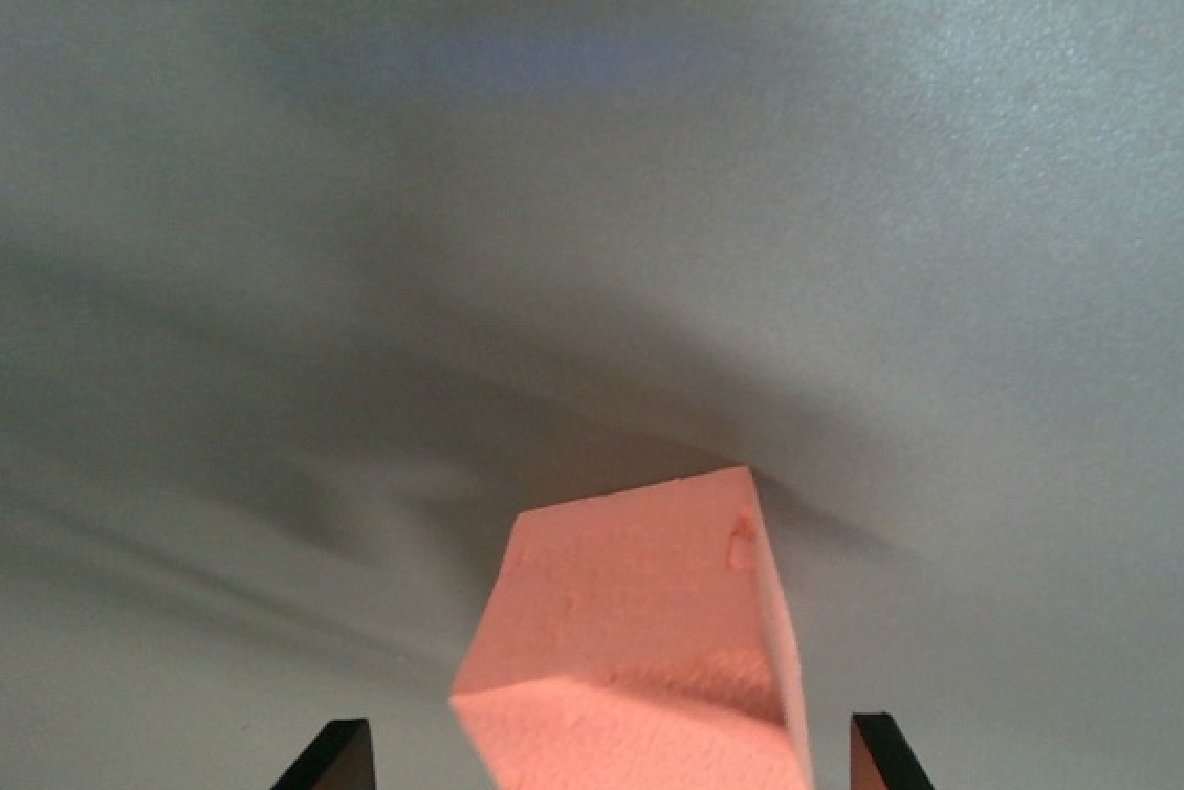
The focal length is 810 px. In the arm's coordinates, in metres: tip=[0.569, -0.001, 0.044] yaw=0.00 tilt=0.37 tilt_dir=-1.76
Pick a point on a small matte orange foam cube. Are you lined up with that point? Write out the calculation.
Small matte orange foam cube: pixel (627, 696)
Where the gripper would land: (613, 732)
Offset right in the image ~ 0.004 m
Offset up in the image ~ 0.022 m
Image right, in the arm's axes = (cos(yaw), sin(yaw)) = (cos(0.00), sin(0.00)) = (1.000, 0.000)
Image up, in the arm's axes = (-sin(yaw), cos(yaw)) = (0.000, 1.000)
Move = offset right * image right + offset up * image up = 0.004 * (1.000, 0.000) + 0.022 * (0.000, 1.000) = (0.004, 0.022) m
Target = tip + move = (0.569, -0.001) + (0.004, 0.022) = (0.573, 0.021) m
Length of the move = sqrt(0.004**2 + 0.022**2) = 0.022 m
Lined up (within 0.02 m)? 0.022 >= 0.02, so no
